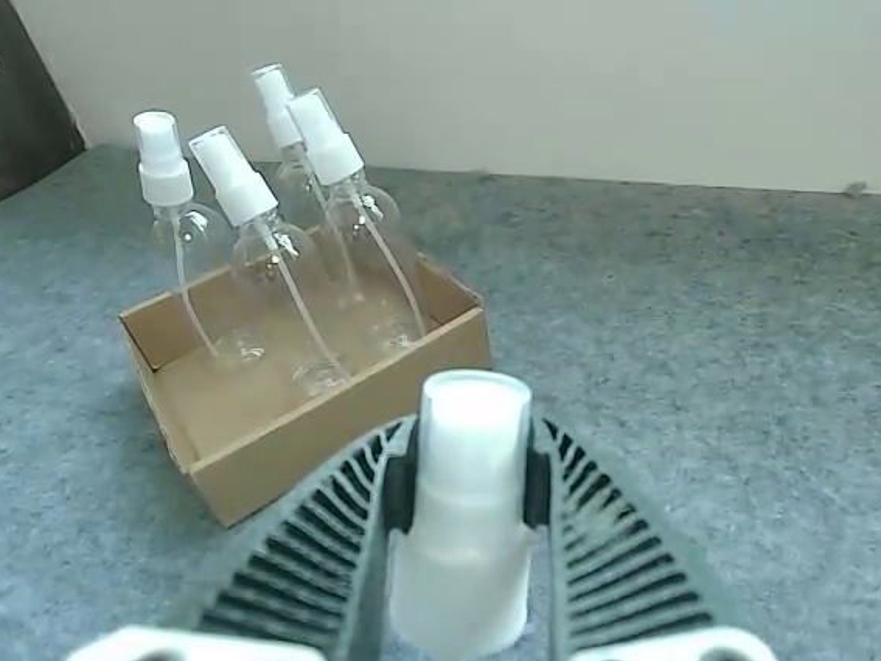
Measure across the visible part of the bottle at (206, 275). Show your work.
True size: about 14.8 cm
Edges: (140, 113), (243, 363)
Apparent size = sqrt((243 - 140)^2 + (363 - 113)^2) = 270 px
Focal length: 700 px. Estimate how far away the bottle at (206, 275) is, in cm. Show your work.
Depth = focal length * true size / apparent size = 700 * 14.8 / 270 = 38.4 cm
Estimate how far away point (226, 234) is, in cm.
37.2
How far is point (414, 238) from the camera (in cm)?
49.0
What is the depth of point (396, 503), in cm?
11.7
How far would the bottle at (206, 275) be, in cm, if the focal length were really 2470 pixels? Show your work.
Depth = focal length * true size / apparent size = 2470 * 14.8 / 270 = 135.4 cm
